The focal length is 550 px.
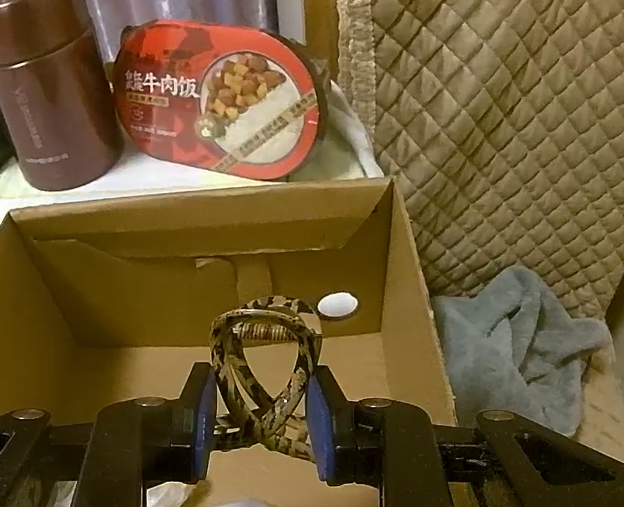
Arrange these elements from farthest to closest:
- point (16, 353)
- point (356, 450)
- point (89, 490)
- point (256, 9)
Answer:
point (256, 9), point (16, 353), point (356, 450), point (89, 490)

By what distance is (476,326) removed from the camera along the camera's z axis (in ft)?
1.93

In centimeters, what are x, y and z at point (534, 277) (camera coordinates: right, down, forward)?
(27.1, 3.0, 64.3)

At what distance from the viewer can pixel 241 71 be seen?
43.4 centimetres

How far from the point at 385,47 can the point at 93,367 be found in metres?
0.37

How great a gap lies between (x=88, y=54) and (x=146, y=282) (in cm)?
24.5

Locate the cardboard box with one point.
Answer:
[401, 282]

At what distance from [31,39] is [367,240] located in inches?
12.67

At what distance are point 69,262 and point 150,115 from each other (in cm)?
22.9

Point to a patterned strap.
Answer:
(263, 371)

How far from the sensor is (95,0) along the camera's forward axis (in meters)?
1.20

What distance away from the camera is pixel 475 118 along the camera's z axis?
0.53 metres

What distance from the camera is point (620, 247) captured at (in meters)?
0.66

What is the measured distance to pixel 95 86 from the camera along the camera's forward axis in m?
0.46

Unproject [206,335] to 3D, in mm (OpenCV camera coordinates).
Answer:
(-68, 54, 355)

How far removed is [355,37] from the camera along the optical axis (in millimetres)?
482

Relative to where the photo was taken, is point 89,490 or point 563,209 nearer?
point 89,490

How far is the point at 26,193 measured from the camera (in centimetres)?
49.0

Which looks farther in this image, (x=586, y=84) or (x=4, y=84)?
(x=586, y=84)
